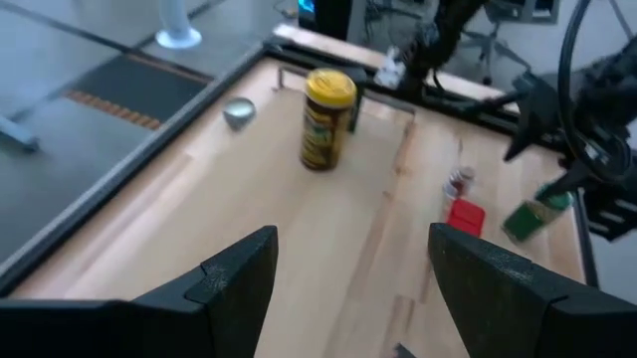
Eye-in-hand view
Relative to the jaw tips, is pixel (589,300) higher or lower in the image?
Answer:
lower
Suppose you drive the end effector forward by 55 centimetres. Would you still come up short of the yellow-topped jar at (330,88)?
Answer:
no
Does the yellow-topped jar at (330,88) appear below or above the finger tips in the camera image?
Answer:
above
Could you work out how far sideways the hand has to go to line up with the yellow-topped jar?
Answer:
0.1 centimetres left
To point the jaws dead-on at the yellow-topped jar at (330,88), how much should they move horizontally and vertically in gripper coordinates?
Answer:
0.1 centimetres left, then 3.4 centimetres up
